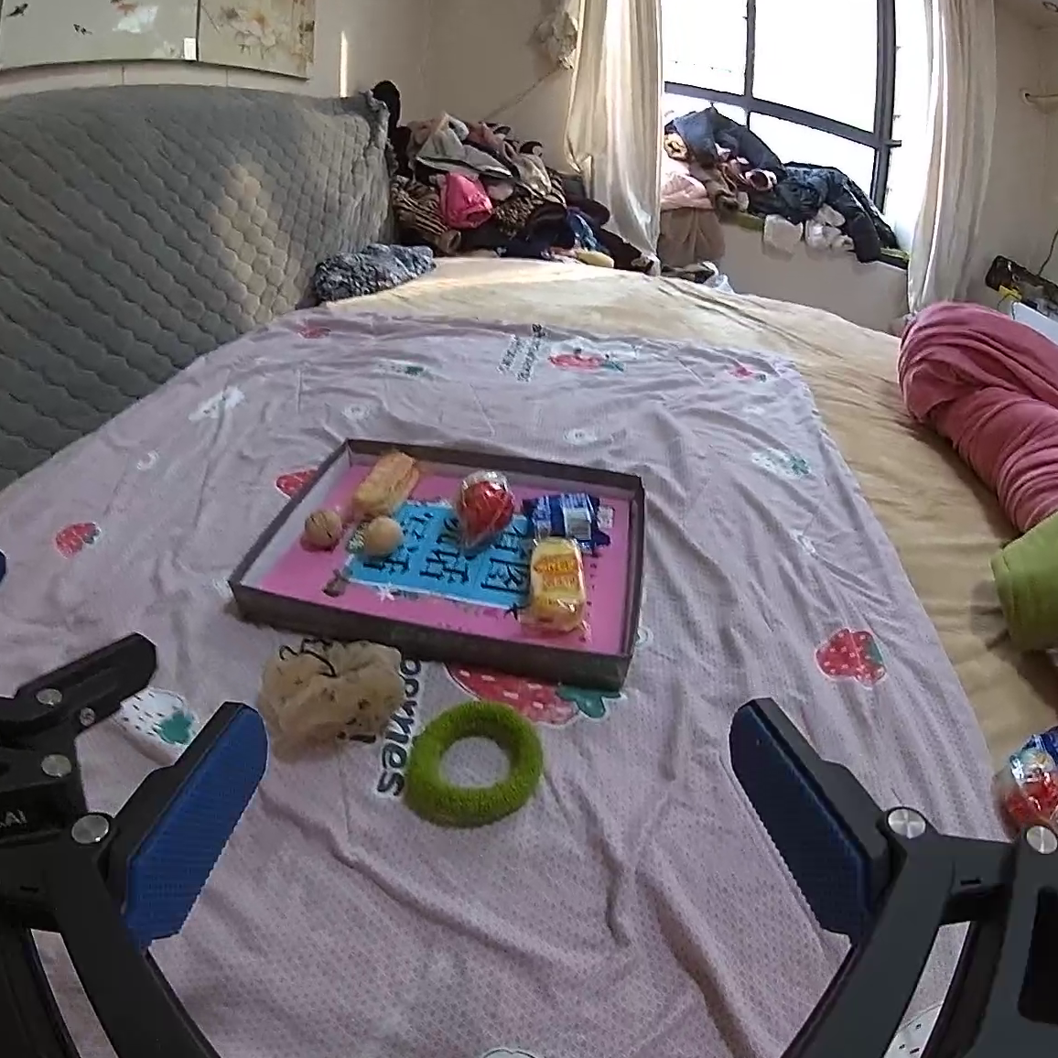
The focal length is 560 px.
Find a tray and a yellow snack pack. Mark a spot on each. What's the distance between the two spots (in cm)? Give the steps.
Tray: at (433, 603), depth ≈ 42.6 cm
Yellow snack pack: at (555, 574), depth ≈ 41.5 cm
Gap in the image plane ≈ 9.4 cm
Depth gap = 42.6 - 41.5 = 1.1 cm
Total distance = √(gap in the image plane² + depth gap²) = √(9.4² + 1.1²) = 9.5 cm
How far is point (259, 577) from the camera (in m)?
0.431
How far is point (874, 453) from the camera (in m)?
0.658
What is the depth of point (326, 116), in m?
1.233
